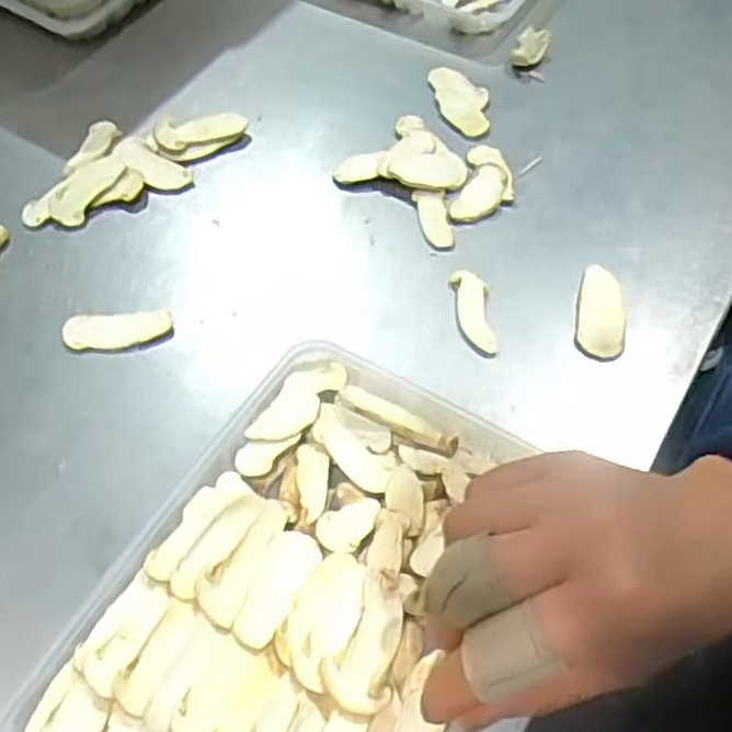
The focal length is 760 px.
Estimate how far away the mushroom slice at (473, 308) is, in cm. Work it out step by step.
Edge pixels: (466, 270), (481, 354)
True size ≈ 4.7 cm
Size in pixels = √((481 - 466)² + (354 - 270)²) = 85 px
Distance = focal length · true size / size in pixels = 760 · 4.7 / 85 = 42.0 cm
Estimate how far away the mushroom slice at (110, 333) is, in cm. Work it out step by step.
Edge pixels: (61, 335), (173, 328)
True size ≈ 6.2 cm
Size in pixels = √((173 - 61)² + (335 - 328)²) = 112 px
Distance = focal length · true size / size in pixels = 760 · 6.2 / 112 = 42.1 cm
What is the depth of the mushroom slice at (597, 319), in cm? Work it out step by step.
Edge pixels: (603, 267), (598, 360)
True size ≈ 5.1 cm
Size in pixels = √((603 - 598)² + (360 - 267)²) = 93 px
Distance = focal length · true size / size in pixels = 760 · 5.1 / 93 = 41.7 cm
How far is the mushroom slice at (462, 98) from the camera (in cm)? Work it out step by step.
Edge pixels: (428, 83), (489, 122)
True size ≈ 5.0 cm
Size in pixels = √((489 - 428)² + (122 - 83)²) = 72 px
Distance = focal length · true size / size in pixels = 760 · 5.0 / 72 = 52.8 cm
